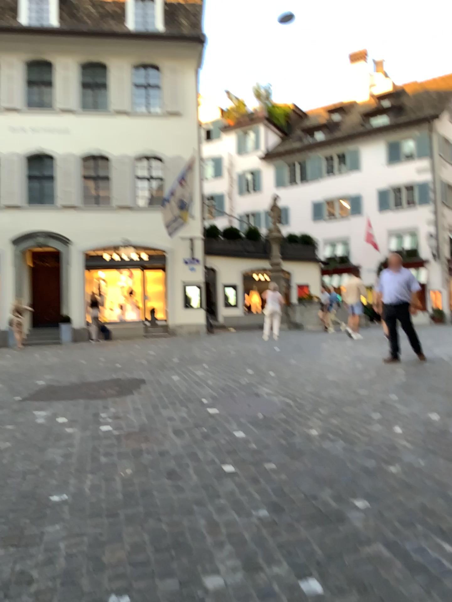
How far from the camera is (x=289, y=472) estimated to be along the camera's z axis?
3.62 m

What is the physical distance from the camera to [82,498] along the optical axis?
10.4ft

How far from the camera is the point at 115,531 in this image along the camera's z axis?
2740mm

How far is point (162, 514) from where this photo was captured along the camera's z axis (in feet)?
9.64

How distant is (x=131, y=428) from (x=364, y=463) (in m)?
2.20

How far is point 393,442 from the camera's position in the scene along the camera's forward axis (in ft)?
13.9

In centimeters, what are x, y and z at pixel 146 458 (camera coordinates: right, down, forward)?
(-63, 131, 393)

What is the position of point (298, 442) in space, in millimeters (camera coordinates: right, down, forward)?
(644, 1287, 4301)

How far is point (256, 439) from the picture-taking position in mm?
4375

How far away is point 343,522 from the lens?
2.87 m

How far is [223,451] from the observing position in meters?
4.08

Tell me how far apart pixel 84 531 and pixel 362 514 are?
162cm

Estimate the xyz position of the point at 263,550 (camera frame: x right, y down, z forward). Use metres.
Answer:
(0.20, 1.33, 2.56)

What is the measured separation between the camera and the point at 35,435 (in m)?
4.62
